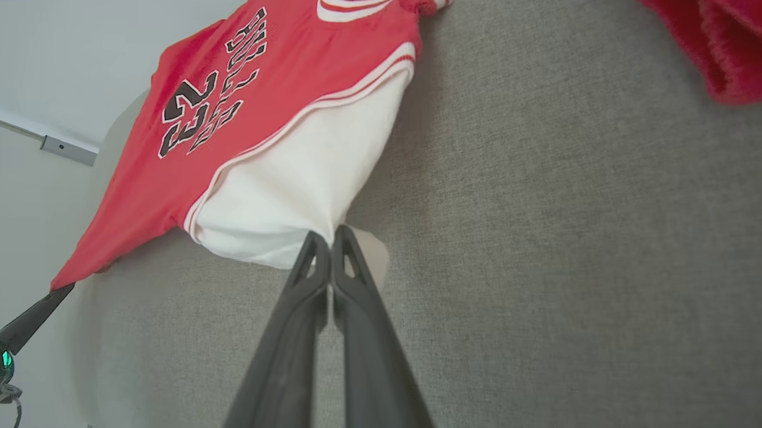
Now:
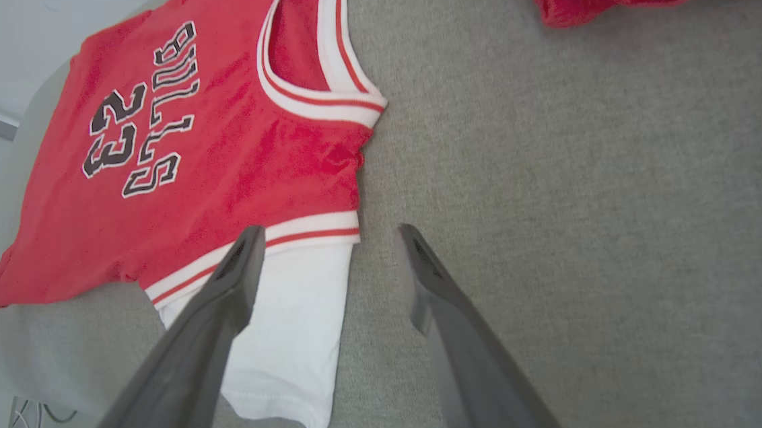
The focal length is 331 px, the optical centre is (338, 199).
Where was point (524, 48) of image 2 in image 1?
[677, 123]
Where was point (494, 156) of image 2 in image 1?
[637, 274]
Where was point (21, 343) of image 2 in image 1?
[91, 383]
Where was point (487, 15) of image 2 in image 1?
[617, 74]
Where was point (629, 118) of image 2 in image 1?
out of view
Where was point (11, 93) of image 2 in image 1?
[92, 124]
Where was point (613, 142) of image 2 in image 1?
out of view
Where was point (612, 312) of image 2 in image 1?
out of view
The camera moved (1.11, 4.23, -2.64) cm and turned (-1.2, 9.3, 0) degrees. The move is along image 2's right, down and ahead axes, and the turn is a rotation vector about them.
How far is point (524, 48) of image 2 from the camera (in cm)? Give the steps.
Same point in image 1: (677, 123)
Lens distortion: too large to triangulate
Depth by eye ≈ 15.2 cm
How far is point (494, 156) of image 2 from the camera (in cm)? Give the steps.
Same point in image 1: (637, 274)
Lens distortion: too large to triangulate
Depth by eye ≈ 14.9 cm
